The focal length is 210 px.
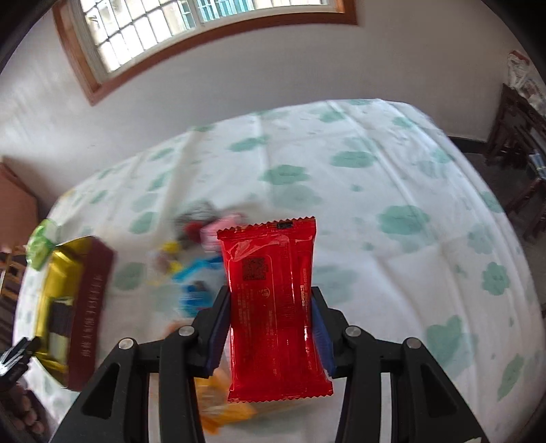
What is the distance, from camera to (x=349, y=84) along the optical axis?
33.23 inches

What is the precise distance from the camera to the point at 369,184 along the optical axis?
0.804ft

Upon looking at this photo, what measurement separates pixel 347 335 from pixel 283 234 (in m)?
0.067

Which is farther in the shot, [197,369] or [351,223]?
[351,223]

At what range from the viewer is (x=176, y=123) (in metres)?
0.982

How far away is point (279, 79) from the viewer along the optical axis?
2.756 feet

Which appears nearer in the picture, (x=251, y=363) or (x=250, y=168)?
(x=251, y=363)

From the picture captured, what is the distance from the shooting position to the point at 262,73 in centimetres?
81.1

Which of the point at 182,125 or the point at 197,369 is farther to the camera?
the point at 182,125

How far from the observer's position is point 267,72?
0.809 metres

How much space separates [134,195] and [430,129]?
2.026 feet

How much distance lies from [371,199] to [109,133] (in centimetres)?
146.7

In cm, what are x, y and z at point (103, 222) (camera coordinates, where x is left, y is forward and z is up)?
(33.1, 32.3, 2.6)

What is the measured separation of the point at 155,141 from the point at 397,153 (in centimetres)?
127.0

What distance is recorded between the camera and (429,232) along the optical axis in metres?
0.191

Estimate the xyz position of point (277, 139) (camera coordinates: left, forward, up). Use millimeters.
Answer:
(-15, 338, 168)

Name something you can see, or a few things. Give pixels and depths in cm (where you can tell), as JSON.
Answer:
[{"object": "red snack packet", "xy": [273, 306], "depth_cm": 10.5}, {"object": "gold tin", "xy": [59, 272]}, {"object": "candies", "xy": [205, 231], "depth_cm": 22.0}]

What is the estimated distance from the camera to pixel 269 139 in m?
0.343
